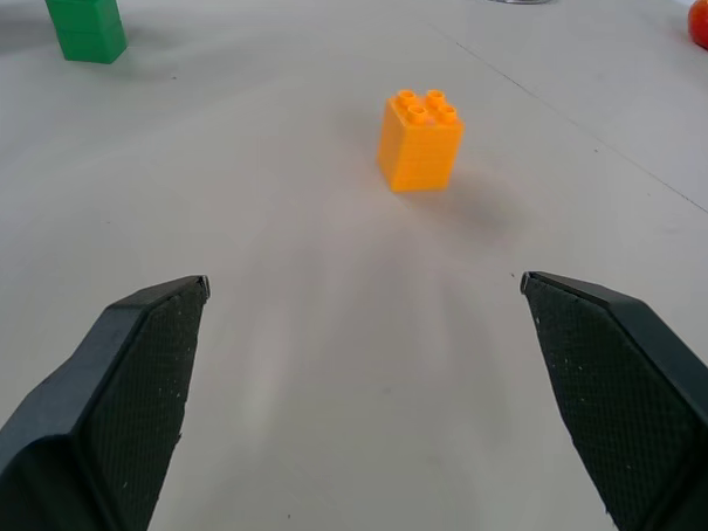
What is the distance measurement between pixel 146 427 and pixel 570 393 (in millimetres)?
72

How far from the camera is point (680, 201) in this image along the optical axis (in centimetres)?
26.5

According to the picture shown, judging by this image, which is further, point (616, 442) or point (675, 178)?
point (675, 178)

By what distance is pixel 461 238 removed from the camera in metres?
0.224

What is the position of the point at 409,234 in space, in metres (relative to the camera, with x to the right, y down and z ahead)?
(0.026, -0.015, 0.222)

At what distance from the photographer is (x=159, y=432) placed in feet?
0.241

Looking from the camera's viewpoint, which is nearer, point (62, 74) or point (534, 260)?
point (534, 260)

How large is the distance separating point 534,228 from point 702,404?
185 mm

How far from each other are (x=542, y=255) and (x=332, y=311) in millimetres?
107

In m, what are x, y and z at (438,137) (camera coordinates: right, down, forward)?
(0.041, -0.062, 0.223)

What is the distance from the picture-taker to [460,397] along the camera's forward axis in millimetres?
160

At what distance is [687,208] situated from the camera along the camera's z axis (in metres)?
0.261

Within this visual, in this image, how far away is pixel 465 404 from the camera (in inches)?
6.21

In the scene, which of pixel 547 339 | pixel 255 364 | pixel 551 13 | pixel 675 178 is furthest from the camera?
pixel 551 13

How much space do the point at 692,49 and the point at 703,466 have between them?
1.791 feet

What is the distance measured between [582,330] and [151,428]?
73 millimetres

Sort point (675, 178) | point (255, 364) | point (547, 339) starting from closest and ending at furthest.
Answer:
point (547, 339)
point (255, 364)
point (675, 178)

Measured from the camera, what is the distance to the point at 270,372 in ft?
0.538

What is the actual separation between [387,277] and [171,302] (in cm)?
12.9

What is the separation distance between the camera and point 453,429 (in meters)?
0.150

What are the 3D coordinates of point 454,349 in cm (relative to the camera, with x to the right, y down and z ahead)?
(3.8, 3.2, 17.6)

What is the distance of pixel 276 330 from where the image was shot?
0.176 metres
